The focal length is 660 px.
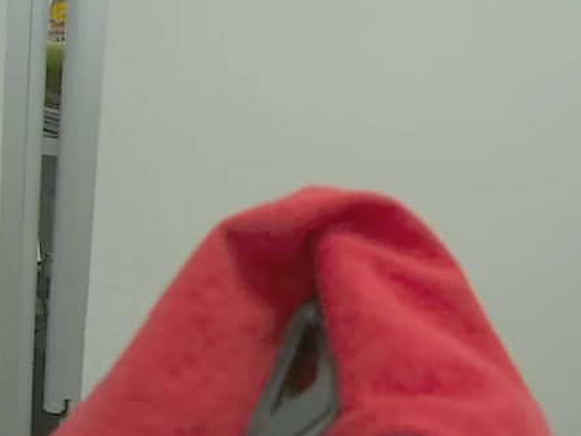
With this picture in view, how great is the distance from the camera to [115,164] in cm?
63.3

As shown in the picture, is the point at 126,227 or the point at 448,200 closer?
the point at 126,227

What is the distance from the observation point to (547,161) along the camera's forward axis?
2.646 ft

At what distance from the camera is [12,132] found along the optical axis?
23.64 inches

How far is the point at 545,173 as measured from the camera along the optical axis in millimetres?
810

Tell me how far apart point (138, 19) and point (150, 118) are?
0.289 ft

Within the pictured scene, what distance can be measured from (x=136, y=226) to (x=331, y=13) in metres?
0.29

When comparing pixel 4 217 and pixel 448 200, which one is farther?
pixel 448 200

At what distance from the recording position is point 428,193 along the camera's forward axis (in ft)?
2.48

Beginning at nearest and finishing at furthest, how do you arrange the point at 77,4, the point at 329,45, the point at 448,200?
the point at 77,4
the point at 329,45
the point at 448,200

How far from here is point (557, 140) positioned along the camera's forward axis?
0.81 meters

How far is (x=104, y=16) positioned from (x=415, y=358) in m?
0.59

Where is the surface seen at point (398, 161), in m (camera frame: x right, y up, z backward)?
(0.121, 0.064, -0.735)

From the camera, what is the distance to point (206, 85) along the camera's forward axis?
0.65 meters

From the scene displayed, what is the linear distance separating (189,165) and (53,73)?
0.14 meters

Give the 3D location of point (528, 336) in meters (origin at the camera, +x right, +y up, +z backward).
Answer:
(0.324, -0.162, -0.853)

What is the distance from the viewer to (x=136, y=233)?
2.130 ft

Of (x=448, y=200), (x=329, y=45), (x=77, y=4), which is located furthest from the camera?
(x=448, y=200)

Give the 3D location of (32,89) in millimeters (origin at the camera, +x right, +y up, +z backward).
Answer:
(-225, 111, -601)

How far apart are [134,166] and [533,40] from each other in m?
0.48

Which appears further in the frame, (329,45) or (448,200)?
(448,200)

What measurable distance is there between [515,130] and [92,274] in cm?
51.0

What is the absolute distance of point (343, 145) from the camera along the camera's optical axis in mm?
708
